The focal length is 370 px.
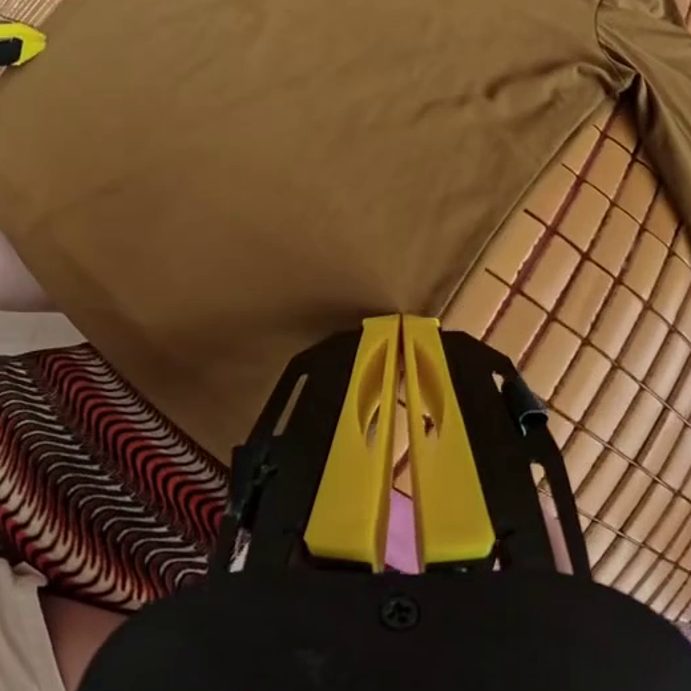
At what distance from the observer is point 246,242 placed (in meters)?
0.192

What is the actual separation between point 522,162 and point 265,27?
19.2 centimetres

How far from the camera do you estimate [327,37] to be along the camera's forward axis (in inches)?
7.30

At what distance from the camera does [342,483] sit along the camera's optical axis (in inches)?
2.78

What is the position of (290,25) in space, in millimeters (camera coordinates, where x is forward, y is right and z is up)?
(188, -45, 206)

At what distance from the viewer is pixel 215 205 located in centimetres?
19.3

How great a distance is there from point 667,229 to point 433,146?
0.515 feet

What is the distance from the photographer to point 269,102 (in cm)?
18.9

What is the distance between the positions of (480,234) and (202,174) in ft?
0.525

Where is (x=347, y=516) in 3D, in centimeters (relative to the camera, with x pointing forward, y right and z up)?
(6.5, 0.0, -3.1)

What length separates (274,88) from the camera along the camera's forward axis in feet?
0.620

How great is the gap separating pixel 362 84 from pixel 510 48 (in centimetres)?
10.2

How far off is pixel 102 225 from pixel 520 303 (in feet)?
0.828

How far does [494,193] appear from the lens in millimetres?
176

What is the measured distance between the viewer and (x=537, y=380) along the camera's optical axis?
17.5cm

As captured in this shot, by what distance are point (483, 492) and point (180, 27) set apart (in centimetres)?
32.5

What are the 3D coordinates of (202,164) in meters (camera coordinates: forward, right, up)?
(0.194, -0.086, 0.103)

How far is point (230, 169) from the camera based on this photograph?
19.2cm
